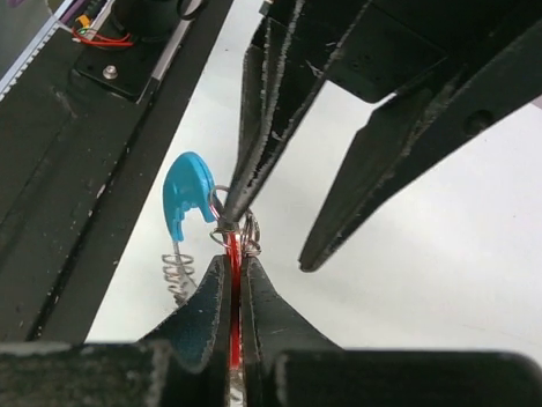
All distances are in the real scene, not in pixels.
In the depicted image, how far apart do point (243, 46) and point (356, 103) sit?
166 mm

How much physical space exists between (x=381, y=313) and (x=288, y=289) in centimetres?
11.0

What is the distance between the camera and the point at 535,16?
0.124 metres

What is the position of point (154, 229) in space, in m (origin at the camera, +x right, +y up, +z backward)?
(-0.108, -0.024, -0.412)

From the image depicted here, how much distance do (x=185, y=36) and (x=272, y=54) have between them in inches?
16.14

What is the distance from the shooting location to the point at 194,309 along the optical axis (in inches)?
3.82

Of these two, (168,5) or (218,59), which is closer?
(168,5)

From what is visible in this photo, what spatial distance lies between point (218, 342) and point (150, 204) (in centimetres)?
35.9

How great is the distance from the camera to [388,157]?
0.158m

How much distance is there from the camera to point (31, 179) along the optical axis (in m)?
0.378

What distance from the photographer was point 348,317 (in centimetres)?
45.8

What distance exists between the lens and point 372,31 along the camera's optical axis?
0.169m

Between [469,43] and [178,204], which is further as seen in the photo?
[178,204]

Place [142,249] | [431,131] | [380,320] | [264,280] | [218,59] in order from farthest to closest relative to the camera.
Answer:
1. [218,59]
2. [380,320]
3. [142,249]
4. [431,131]
5. [264,280]

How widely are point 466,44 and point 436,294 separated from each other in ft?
1.376

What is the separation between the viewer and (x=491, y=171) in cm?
66.8

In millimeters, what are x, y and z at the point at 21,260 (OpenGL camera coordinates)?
(-199, -46, -346)

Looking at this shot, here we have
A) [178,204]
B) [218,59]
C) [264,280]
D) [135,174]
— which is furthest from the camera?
[218,59]

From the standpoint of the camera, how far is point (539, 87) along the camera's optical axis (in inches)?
5.34

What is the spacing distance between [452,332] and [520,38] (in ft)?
1.460

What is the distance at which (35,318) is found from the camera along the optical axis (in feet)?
1.093

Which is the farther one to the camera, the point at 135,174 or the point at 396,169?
the point at 135,174

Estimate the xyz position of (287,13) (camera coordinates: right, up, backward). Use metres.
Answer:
(0.006, 0.070, -0.168)
